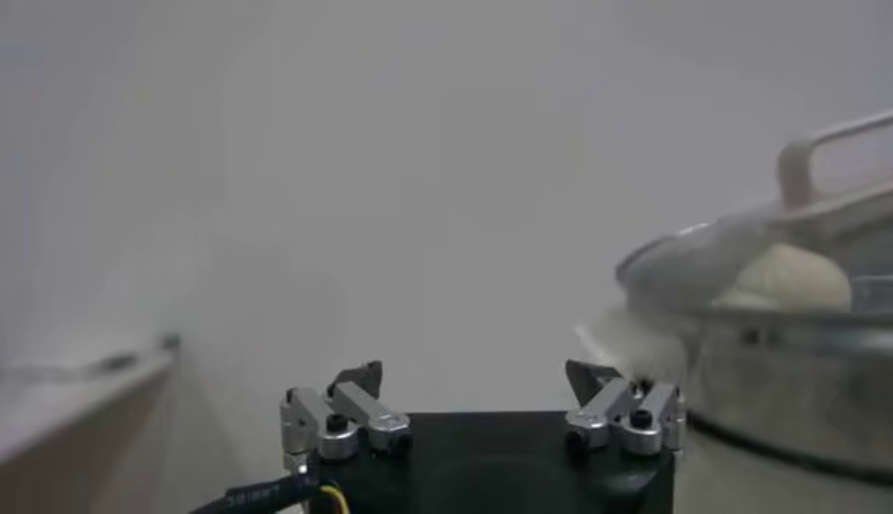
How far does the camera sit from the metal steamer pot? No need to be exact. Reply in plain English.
Roughly 19 centimetres.
